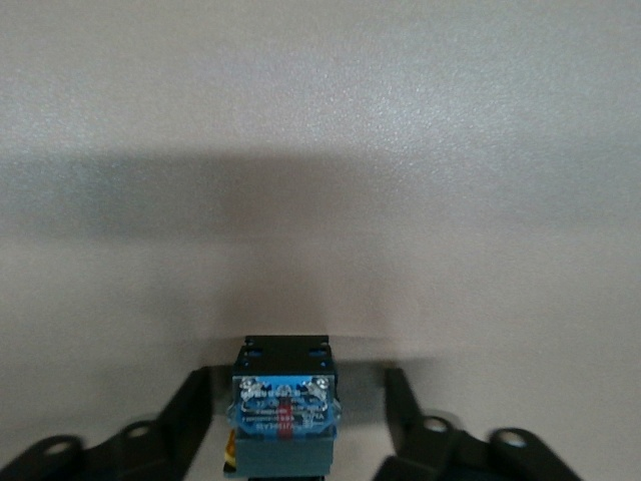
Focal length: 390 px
<question>Estimate depth: the point at (x=330, y=279). [cm]</question>
<answer>14.0</answer>
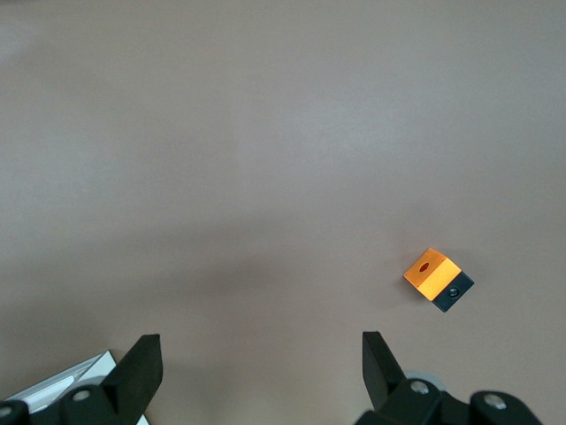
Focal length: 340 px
<question>Estimate depth: the point at (x=381, y=158). [cm]</question>
<answer>60.6</answer>
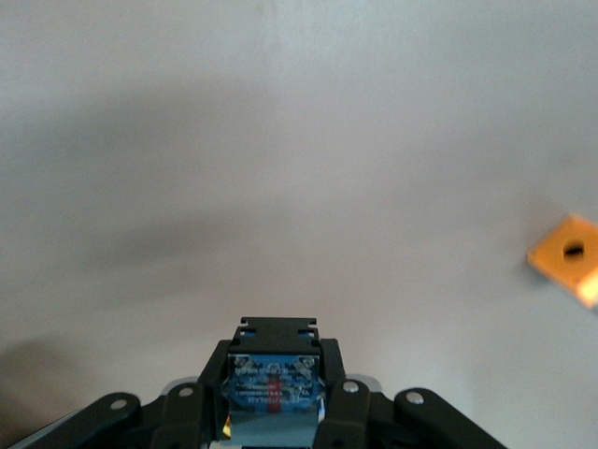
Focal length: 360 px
<question>Estimate depth: the point at (x=117, y=160). [cm]</question>
<answer>32.5</answer>
